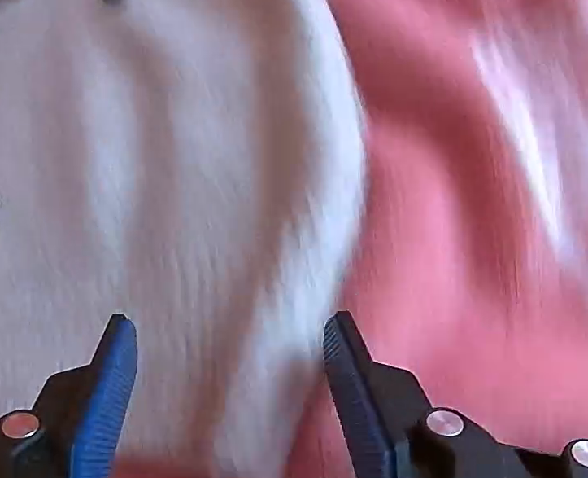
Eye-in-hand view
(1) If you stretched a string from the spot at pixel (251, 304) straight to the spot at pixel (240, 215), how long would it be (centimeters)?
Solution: Around 3.2 cm
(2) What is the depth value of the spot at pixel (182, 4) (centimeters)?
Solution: Around 20.2 cm
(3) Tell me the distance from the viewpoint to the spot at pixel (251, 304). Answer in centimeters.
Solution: Around 14.5 cm
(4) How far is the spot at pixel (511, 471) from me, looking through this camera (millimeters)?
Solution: Around 74 mm
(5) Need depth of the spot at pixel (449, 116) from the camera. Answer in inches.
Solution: Around 6.2 in
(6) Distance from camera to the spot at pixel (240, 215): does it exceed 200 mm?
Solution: No
